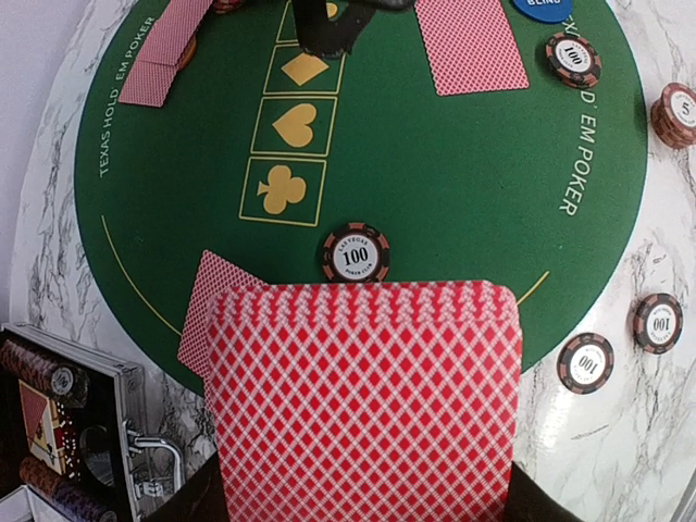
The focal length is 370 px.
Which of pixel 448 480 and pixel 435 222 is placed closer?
pixel 448 480

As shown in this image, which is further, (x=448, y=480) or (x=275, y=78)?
(x=275, y=78)

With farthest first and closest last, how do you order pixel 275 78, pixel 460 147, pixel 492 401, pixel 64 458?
pixel 64 458 > pixel 275 78 > pixel 460 147 > pixel 492 401

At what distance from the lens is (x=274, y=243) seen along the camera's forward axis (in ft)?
0.76

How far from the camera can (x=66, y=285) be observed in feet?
0.90

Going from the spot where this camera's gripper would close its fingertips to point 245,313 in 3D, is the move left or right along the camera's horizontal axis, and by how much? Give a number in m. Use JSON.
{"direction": "left", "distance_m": 0.023}

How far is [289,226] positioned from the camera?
0.23 meters

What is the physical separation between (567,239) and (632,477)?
0.609 feet

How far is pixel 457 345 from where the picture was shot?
0.209 feet

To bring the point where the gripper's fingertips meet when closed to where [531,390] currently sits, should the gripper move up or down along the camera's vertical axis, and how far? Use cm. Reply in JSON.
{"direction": "down", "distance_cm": 2.3}

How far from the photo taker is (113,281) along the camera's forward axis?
0.26 metres

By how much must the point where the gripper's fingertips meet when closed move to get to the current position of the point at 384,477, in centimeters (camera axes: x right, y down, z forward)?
(0.5, -1.1, -2.7)

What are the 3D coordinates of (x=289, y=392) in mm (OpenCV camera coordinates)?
(-13, 24, 68)

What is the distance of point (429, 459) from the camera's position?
0.06 meters

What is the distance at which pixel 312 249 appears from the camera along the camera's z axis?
0.744 ft

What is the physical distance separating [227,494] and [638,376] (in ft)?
0.82

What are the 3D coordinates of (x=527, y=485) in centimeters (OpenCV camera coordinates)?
(3.7, 4.6, 6.3)

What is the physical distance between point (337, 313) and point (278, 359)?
0.01m

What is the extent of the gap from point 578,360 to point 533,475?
8.4 cm

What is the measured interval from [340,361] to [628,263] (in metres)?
0.22

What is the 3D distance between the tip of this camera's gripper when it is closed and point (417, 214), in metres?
0.15

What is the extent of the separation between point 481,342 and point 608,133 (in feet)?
0.71

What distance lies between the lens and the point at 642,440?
0.18m

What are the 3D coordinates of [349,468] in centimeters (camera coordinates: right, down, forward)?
(-0.1, 4.0, 6.6)

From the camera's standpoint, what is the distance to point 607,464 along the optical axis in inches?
7.44

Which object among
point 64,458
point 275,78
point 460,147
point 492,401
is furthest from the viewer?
point 64,458

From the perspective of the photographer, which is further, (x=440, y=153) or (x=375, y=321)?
(x=440, y=153)
